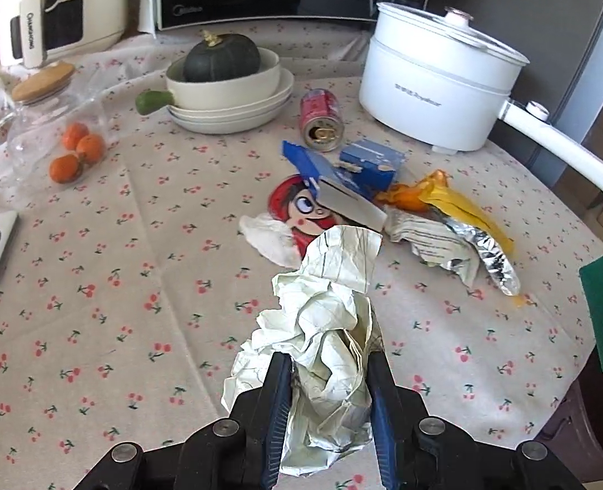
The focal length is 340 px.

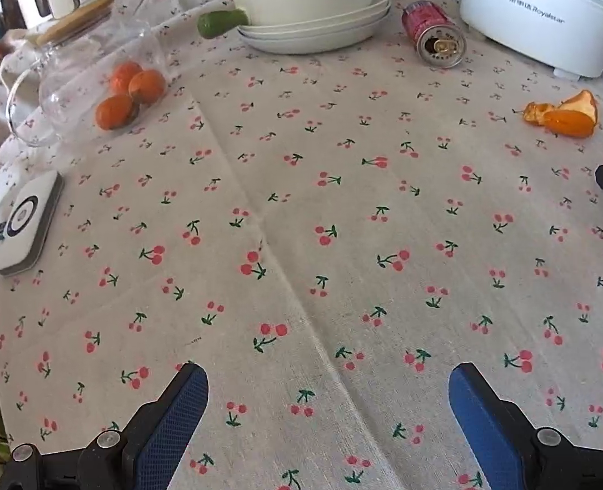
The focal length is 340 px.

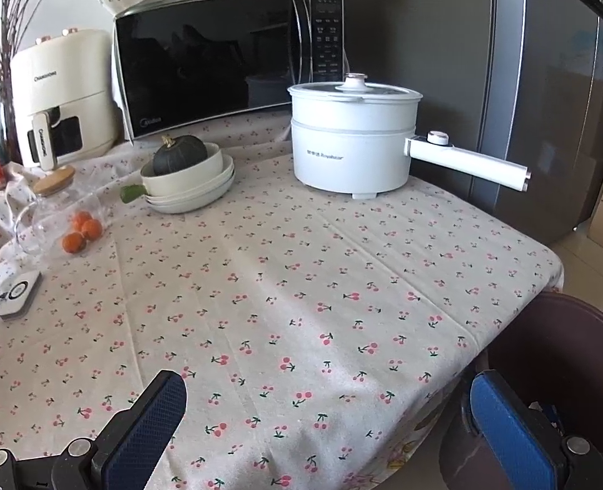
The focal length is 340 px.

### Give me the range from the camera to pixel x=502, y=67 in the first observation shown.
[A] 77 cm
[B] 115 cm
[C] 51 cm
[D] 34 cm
[D]

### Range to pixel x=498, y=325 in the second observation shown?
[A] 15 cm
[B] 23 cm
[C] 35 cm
[A]

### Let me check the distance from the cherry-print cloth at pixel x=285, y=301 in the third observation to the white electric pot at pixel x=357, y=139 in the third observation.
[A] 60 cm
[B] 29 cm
[B]

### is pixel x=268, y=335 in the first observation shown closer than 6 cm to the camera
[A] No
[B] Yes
[A]

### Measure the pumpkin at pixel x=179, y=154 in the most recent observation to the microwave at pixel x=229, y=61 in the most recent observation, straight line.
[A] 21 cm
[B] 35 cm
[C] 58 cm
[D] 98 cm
[A]

